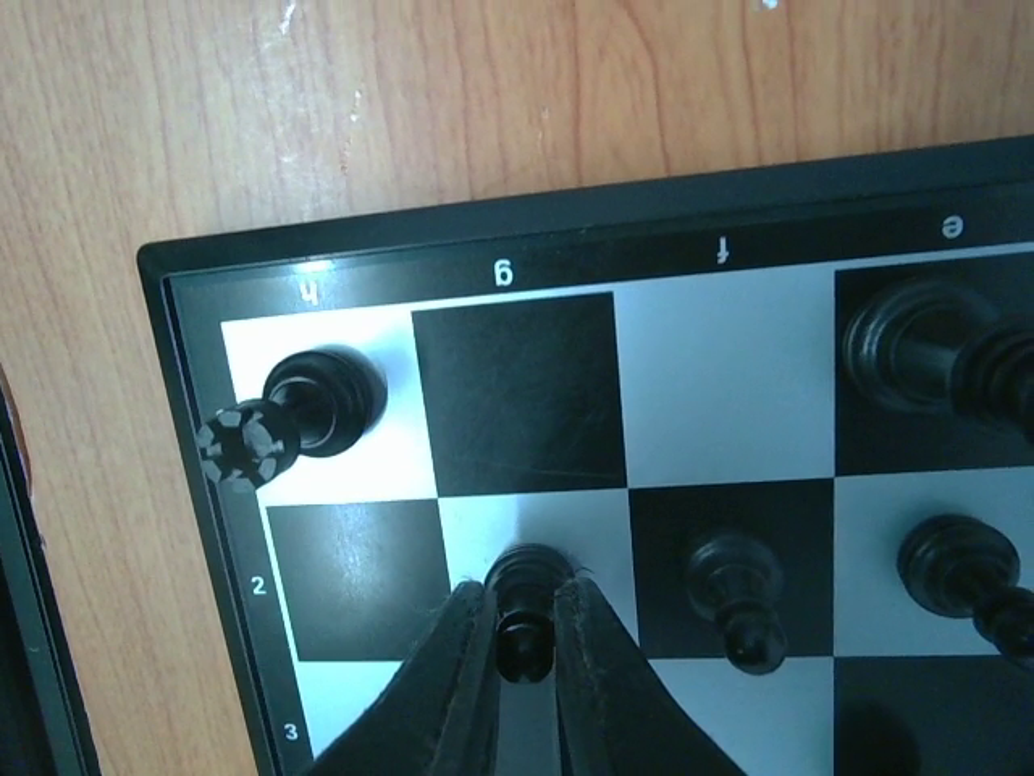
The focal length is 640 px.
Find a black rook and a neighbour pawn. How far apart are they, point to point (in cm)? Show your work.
Black rook: pixel (317, 404), depth ~ 9.4 cm
Neighbour pawn: pixel (731, 590), depth ~ 9.1 cm
Gap in the image plane ~ 6.6 cm
Depth gap = 9.4 - 9.1 = 0.3 cm
Total distance = sqrt(gap in the image plane**2 + depth gap**2) = sqrt(6.6**2 + 0.3**2) = 6.6 cm
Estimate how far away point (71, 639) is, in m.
0.14
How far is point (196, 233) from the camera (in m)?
0.12
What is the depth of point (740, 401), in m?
0.10
